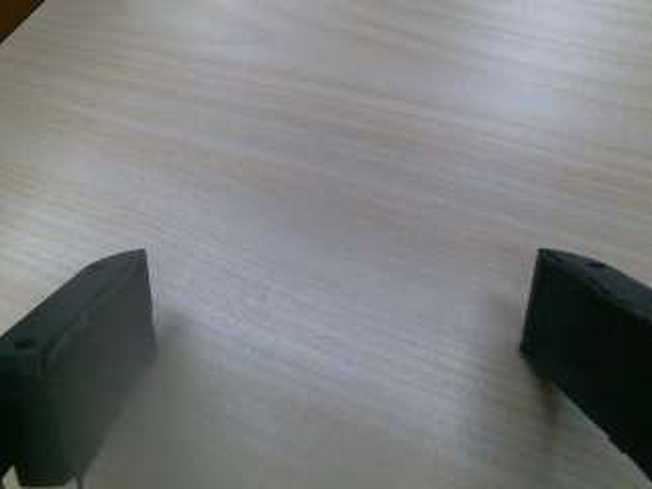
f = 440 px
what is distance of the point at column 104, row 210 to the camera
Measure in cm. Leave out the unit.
11.6
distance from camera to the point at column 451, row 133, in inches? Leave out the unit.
5.3
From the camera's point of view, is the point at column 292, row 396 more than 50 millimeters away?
Yes
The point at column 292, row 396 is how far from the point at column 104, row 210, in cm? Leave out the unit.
7.0
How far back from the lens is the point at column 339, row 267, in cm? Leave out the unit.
11.3
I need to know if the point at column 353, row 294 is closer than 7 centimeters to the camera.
No
